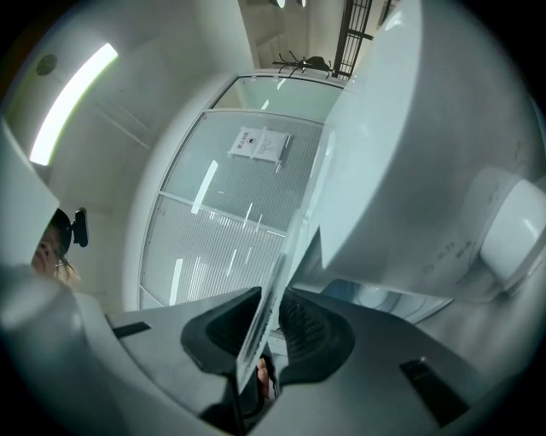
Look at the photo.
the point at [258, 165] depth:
0.976 meters
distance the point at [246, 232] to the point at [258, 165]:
0.539 meters
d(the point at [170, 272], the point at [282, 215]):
1.130 meters
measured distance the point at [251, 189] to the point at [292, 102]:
1.056 meters
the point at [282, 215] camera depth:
0.914 meters
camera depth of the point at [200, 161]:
1.047 meters
